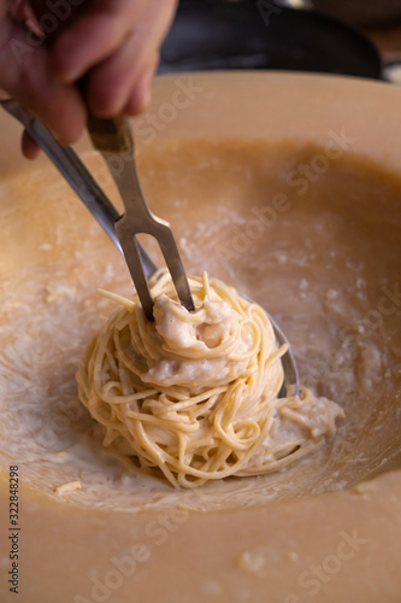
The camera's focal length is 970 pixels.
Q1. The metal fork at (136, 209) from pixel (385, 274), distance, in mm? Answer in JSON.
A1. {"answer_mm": 217}

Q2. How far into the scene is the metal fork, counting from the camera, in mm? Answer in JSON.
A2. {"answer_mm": 495}

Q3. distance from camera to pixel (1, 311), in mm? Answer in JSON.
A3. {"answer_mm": 629}

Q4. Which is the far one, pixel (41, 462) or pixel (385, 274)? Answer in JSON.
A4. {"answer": "pixel (385, 274)"}

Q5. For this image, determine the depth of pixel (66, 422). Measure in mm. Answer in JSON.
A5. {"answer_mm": 584}

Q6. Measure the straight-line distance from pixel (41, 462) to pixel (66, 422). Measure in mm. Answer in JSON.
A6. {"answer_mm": 55}

